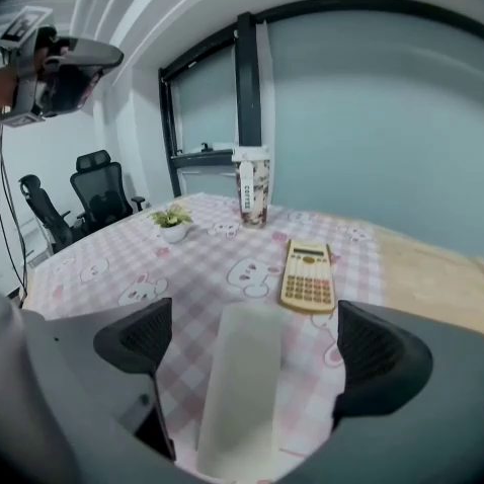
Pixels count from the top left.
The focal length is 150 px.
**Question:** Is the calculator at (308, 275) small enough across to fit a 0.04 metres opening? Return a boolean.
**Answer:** False

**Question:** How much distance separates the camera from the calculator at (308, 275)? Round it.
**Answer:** The depth is 21 centimetres.

